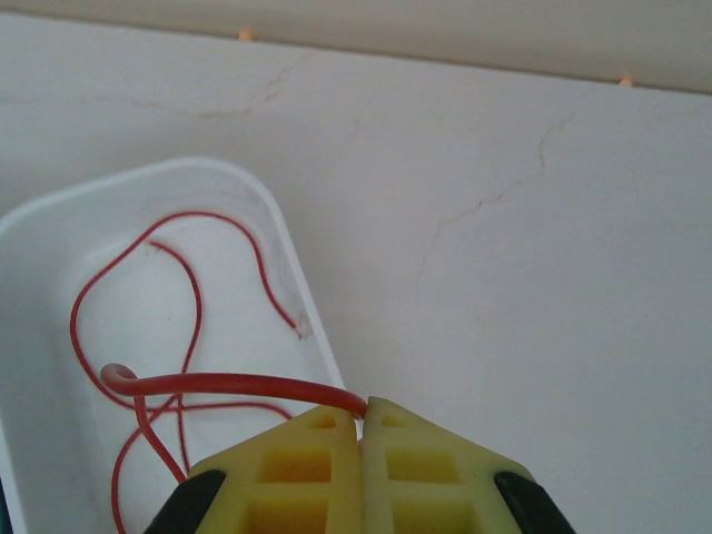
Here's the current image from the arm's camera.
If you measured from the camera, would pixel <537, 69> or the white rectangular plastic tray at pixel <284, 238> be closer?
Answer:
white rectangular plastic tray at pixel <284, 238>
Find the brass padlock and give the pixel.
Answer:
No brass padlock in view
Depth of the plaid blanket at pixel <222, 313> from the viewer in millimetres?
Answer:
No plaid blanket in view
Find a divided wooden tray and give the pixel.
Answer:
Divided wooden tray not visible
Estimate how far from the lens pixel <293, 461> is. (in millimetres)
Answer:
73
